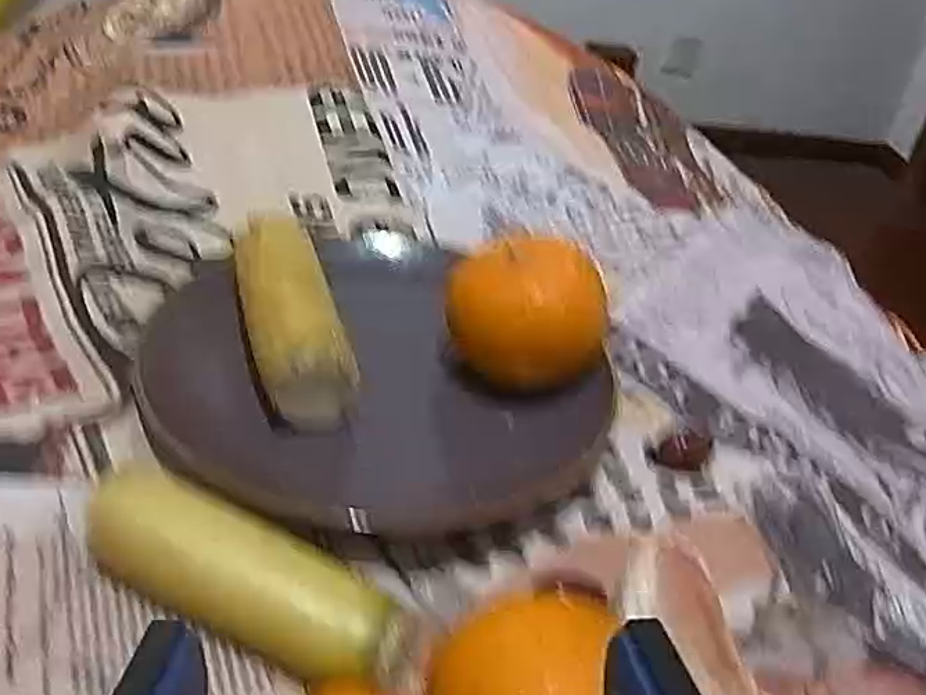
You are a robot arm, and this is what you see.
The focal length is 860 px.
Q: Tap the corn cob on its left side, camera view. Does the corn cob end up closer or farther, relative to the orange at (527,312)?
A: closer
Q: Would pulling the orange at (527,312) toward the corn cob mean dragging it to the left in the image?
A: yes
